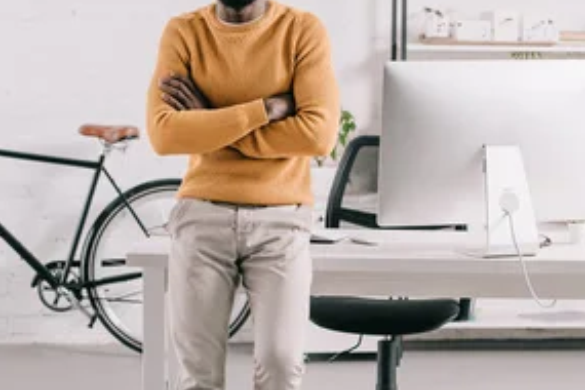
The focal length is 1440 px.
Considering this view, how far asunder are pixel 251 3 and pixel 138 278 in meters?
2.46

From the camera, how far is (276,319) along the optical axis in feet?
9.81

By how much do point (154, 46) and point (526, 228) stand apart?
8.38 feet

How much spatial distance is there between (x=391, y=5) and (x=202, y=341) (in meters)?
2.68

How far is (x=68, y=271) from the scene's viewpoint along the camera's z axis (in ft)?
17.3

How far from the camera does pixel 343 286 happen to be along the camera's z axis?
3.20 meters

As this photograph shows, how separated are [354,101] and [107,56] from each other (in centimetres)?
94

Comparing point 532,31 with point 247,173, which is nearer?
point 247,173

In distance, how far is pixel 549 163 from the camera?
3.17 metres

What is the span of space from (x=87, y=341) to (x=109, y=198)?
0.55 meters

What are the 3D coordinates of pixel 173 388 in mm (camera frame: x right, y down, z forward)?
(-254, 415, 3084)

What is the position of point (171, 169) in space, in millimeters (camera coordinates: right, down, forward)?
(-458, -97, 5465)

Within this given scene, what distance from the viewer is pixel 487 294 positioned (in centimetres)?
317

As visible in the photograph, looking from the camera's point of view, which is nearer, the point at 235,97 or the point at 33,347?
the point at 235,97

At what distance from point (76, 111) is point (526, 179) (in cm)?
262

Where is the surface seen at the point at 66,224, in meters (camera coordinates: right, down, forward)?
(-0.85, 0.11, 5.44)

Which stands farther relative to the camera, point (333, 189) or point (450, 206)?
point (333, 189)

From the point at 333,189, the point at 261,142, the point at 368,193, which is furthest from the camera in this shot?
the point at 368,193

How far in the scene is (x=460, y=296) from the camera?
3.21 meters

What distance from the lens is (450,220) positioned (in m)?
3.20

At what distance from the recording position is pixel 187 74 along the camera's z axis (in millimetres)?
3082

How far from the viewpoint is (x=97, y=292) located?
210 inches

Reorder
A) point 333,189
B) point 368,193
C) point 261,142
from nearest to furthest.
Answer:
point 261,142, point 333,189, point 368,193
